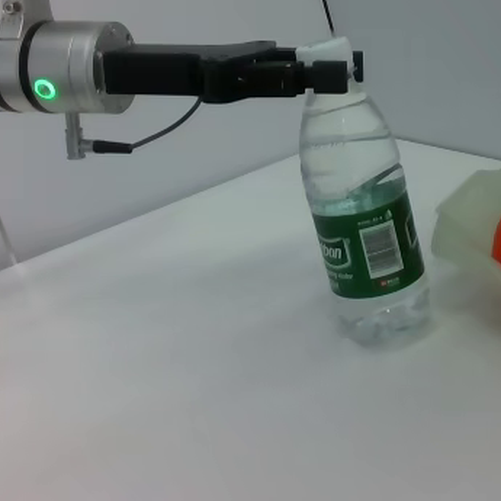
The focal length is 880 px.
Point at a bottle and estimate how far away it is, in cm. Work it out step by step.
Location: (350, 156)
Opposite edges: (334, 94), (390, 339)
Apparent size = sqrt((390 - 334)^2 + (339 - 94)^2) = 251 px
Actual size: about 15.6 cm
Depth = focal length * actual size / apparent size = 880 * 15.6 / 251 = 54.7 cm
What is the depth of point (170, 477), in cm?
47.0
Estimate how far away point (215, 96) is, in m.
0.51
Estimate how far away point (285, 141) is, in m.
1.02
